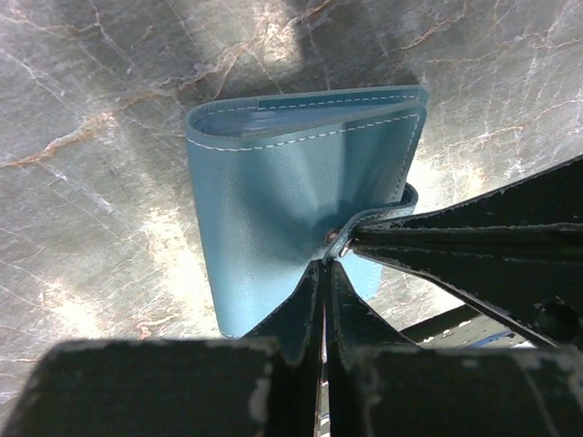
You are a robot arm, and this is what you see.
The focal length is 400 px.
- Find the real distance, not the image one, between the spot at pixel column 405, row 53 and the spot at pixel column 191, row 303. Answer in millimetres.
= 130
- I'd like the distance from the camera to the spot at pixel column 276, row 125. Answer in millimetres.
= 109
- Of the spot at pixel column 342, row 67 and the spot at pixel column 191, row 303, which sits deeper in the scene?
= spot at pixel column 191, row 303
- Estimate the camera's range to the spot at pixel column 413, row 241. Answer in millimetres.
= 115
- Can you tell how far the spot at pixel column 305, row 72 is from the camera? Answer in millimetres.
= 115
